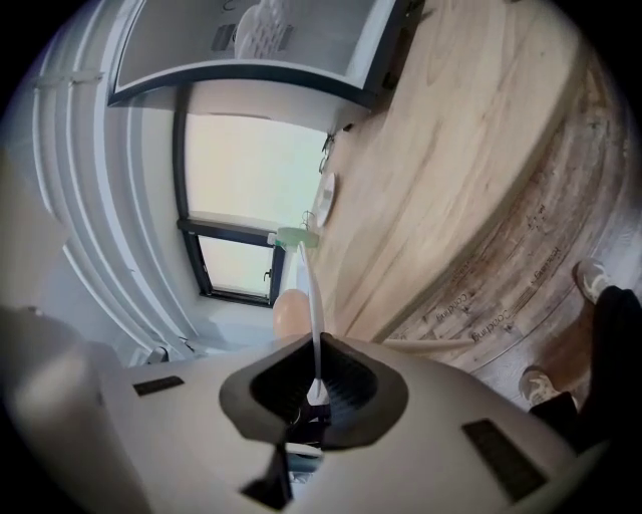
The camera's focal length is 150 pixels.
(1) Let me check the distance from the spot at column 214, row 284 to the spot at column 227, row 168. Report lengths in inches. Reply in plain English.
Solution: Close to 48.5 in.
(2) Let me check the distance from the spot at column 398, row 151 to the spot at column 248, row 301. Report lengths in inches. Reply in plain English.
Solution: Close to 71.4 in.
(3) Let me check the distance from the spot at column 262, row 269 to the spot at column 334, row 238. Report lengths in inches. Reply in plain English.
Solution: Close to 49.6 in.
